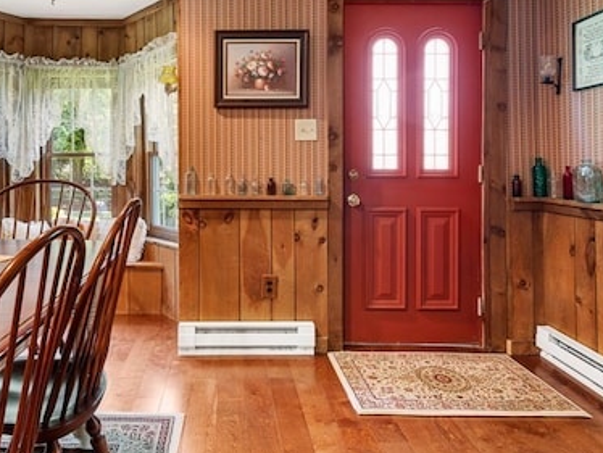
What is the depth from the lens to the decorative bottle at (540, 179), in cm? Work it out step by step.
Opposite edges: (539, 156), (541, 197)
Real size across the line of sight ≈ 23.4 cm
Size in pixels = √((541 - 539)² + (197 - 156)²) = 41 px
Focal length ≈ 540 px
Distance from the camera = focal length × real size / size in pixels = 540 × 23.4 / 41 = 308.2 cm
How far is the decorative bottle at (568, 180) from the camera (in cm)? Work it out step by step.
Opposite edges: (567, 165), (568, 200)
Real size across the line of sight ≈ 18.2 cm
Size in pixels = √((568 - 567)² + (200 - 165)²) = 35 px
Distance from the camera = focal length × real size / size in pixels = 540 × 18.2 / 35 = 280.8 cm
